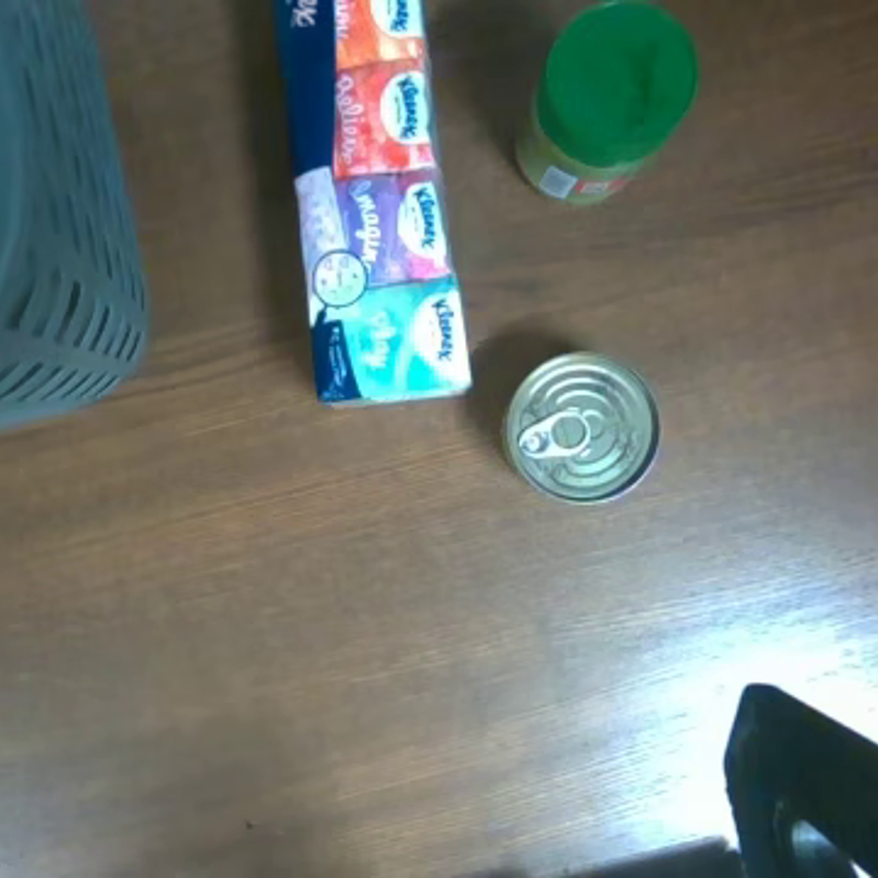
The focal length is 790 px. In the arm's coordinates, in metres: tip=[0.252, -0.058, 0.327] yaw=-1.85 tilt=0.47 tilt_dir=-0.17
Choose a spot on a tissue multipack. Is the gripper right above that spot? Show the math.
Tissue multipack: pixel (376, 198)
Spot straight below the gripper: (363, 526)
Gap right in the image ≈ 0.007 m
Gap up in the image ≈ 0.160 m
Image right, in the arm's axes = (cos(yaw), sin(yaw)) = (cos(-1.85), sin(-1.85)) = (-0.276, -0.961)
Image up, in the arm's axes = (-sin(yaw), cos(yaw)) = (0.961, -0.276)
Move = gap right * image right + gap up * image up = 0.007 * (-0.276, -0.961) + 0.160 * (0.961, -0.276) = (0.152, -0.051) m
New position = tip + move = (0.252, -0.058) + (0.152, -0.051) = (0.404, -0.109) m
Distance to move = sqrt(0.152^2 + (-0.051)^2) = 0.160 m
Lined up (within 0.02 m)? 0.160 >= 0.02, so no
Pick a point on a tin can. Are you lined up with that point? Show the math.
Tin can: pixel (581, 428)
Spot straight below the gripper: (363, 526)
Gap right in the image ≈ 0.110 m
Gap up in the image ≈ 0.052 m
Image right, in the arm's axes = (cos(yaw), sin(yaw)) = (cos(-1.85), sin(-1.85)) = (-0.276, -0.961)
Image up, in the arm's axes = (-sin(yaw), cos(yaw)) = (0.961, -0.276)
Move = gap right * image right + gap up * image up = 0.110 * (-0.276, -0.961) + 0.052 * (0.961, -0.276) = (0.020, -0.120) m
New position = tip + move = (0.252, -0.058) + (0.020, -0.120) = (0.272, -0.178) m
Distance to move = sqrt(0.020^2 + (-0.120)^2) = 0.122 m
Lined up (within 0.02 m)? 0.122 >= 0.02, so no
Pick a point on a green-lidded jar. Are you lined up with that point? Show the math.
Green-lidded jar: pixel (615, 91)
Spot straight below the gripper: (363, 526)
Gap right in the image ≈ 0.113 m
Gap up in the image ≈ 0.198 m
Image right, in the arm's axes = (cos(yaw), sin(yaw)) = (cos(-1.85), sin(-1.85)) = (-0.276, -0.961)
Image up, in the arm's axes = (-sin(yaw), cos(yaw)) = (0.961, -0.276)
Move = gap right * image right + gap up * image up = 0.113 * (-0.276, -0.961) + 0.198 * (0.961, -0.276) = (0.159, -0.163) m
New position = tip + move = (0.252, -0.058) + (0.159, -0.163) = (0.411, -0.221) m
Distance to move = sqrt(0.159^2 + (-0.163)^2) = 0.228 m
Lined up (within 0.02 m)? 0.228 >= 0.02, so no
